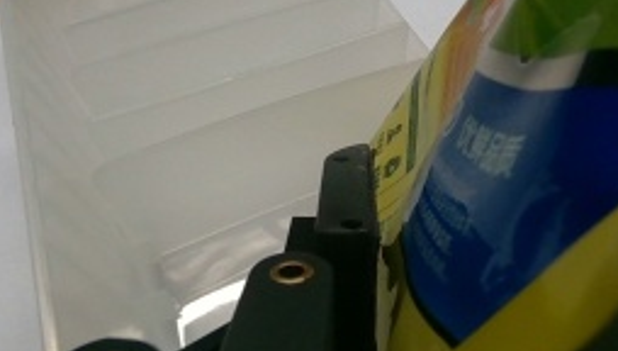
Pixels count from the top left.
> What depth does the camera see point [98, 227] at?
A. 16.8 cm
B. 11.7 cm
A
> How far does point [208, 106] lie from the point of view of this shot?
A. 9.1 cm
B. 13.7 cm
C. 20.6 cm
C
> How far does the camera sit from point [135, 54]?
A. 35.7 cm
B. 20.8 cm
B
